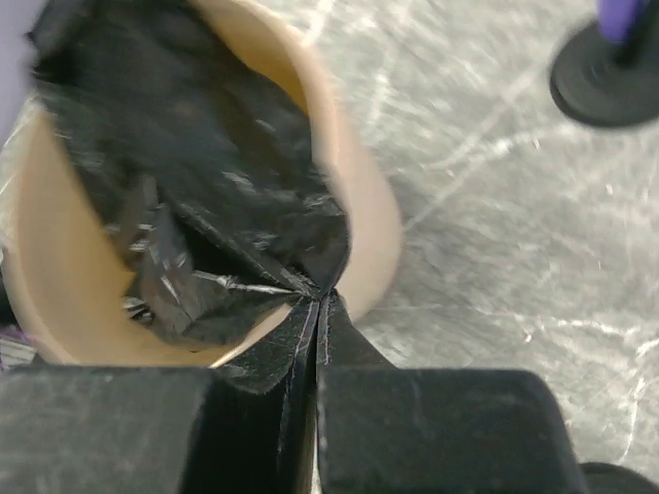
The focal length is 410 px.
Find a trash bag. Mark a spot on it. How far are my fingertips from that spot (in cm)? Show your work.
Where the fingertips would meet: at (322, 295), depth ≈ 14.9 cm
Trash bag: at (188, 146), depth ≈ 22.2 cm
Forward = object depth − fingertip depth = 22.2 − 14.9 = 7.3 cm
Right of the fingertips ≈ -7.6 cm
Down from the fingertips ≈ -7.3 cm
Straight-line distance = √(forward² + right² + down²) = √(7.3² + (-7.6)² + (-7.3)²) = 12.8 cm
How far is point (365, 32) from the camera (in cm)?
47.2
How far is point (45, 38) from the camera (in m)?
0.215
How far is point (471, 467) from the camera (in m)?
0.029
